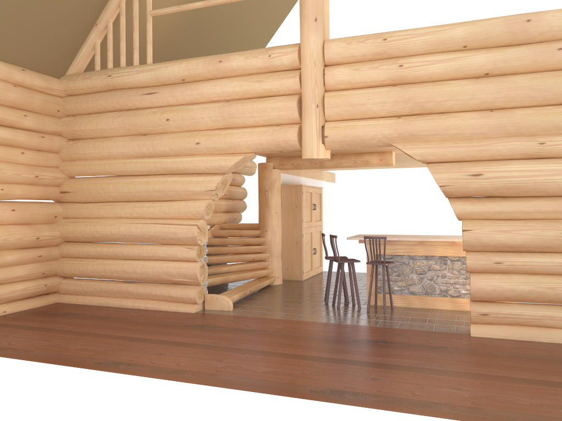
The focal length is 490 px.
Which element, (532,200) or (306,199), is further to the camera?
(306,199)

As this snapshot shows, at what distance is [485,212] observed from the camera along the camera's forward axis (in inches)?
272

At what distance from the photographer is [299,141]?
25.8 feet

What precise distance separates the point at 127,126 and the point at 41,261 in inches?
121

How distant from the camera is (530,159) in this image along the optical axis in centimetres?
678

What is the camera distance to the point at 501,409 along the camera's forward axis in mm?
4332

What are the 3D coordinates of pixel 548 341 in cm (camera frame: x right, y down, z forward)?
(356, 174, 647)

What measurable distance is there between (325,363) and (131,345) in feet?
8.58

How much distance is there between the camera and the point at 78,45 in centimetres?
941

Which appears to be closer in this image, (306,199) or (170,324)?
(170,324)

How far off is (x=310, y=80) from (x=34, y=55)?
16.8 feet

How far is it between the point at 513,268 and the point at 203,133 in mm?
5337

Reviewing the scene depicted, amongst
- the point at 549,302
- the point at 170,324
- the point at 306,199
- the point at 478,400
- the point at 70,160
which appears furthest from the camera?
the point at 306,199

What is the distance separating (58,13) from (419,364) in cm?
822

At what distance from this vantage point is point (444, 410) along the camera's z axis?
433cm

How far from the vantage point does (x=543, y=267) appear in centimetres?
657

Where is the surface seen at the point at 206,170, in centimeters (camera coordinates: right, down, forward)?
(-129, -70, 846)

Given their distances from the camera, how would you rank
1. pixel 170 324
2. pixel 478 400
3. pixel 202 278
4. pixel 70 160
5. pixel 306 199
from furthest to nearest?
pixel 306 199 → pixel 70 160 → pixel 202 278 → pixel 170 324 → pixel 478 400

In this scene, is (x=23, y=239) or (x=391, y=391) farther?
(x=23, y=239)

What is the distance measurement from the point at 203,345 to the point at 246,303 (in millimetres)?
2880

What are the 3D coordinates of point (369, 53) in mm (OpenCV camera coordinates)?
(1360, -2405, 7470)

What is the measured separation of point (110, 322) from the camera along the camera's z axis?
25.6ft

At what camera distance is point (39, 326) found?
7.57 metres
